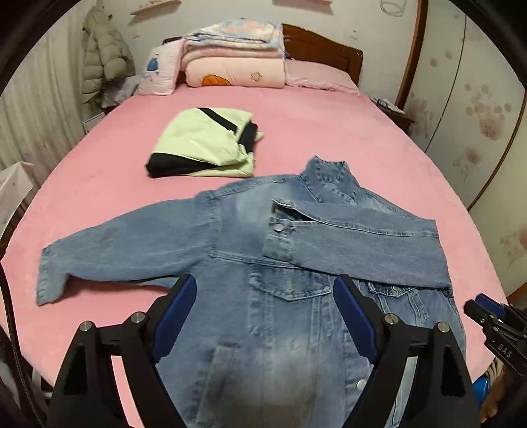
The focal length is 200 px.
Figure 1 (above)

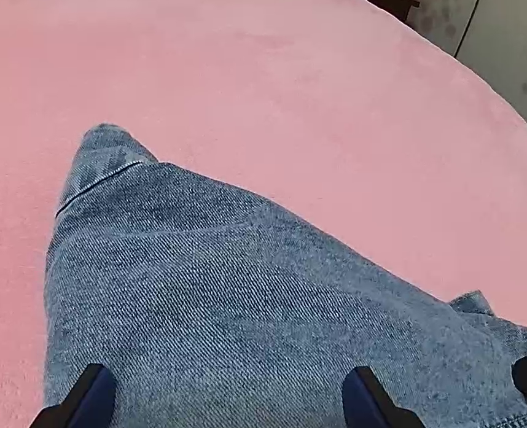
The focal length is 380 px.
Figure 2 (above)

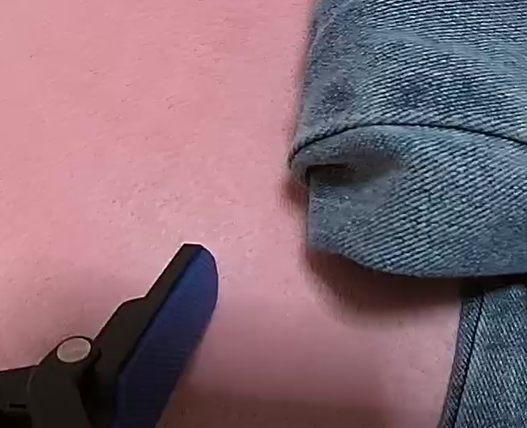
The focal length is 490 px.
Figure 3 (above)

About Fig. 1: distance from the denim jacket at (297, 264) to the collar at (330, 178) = 10.1 inches.
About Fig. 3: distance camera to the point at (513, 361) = 4.0 inches.
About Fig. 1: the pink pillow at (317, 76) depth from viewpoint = 46.1 inches.
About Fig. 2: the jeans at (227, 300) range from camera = 4.7 inches.
